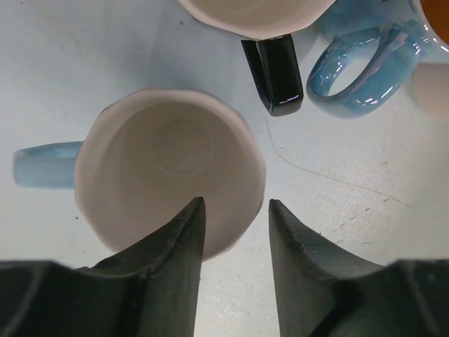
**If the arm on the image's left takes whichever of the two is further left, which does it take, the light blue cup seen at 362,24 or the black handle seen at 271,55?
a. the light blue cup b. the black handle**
b. the black handle

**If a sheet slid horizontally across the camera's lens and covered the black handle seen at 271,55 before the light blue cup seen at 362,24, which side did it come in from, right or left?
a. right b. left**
b. left

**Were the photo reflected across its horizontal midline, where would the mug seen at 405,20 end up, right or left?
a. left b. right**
b. right

